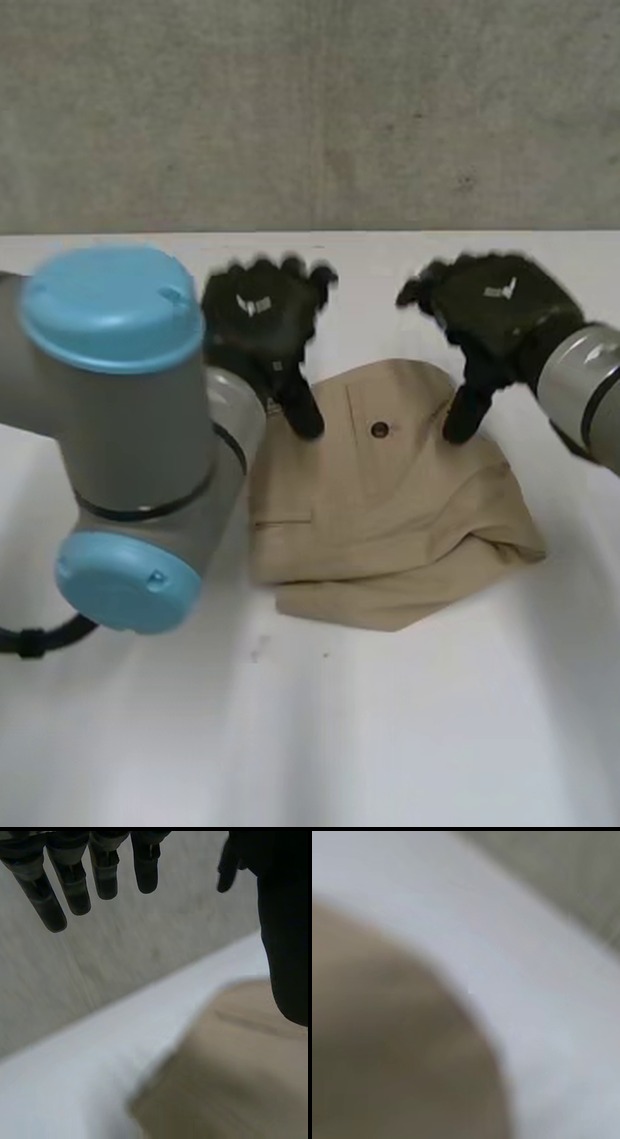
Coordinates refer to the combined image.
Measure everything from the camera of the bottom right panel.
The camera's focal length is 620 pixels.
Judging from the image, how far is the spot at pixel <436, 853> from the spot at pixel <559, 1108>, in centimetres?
37.9 centimetres.
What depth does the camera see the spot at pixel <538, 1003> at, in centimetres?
47.2 centimetres.
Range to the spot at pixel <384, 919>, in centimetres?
48.7 centimetres.
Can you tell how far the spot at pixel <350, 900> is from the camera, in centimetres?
48.8 centimetres.
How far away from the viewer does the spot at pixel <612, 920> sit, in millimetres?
648 millimetres.
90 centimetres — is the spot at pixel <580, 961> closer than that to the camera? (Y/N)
Y.
